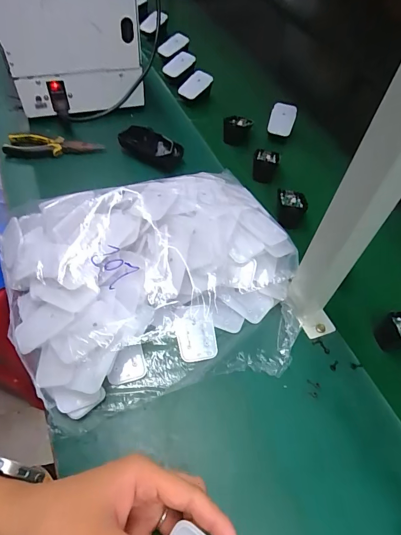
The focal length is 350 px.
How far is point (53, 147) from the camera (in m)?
0.568
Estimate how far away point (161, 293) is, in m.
0.373
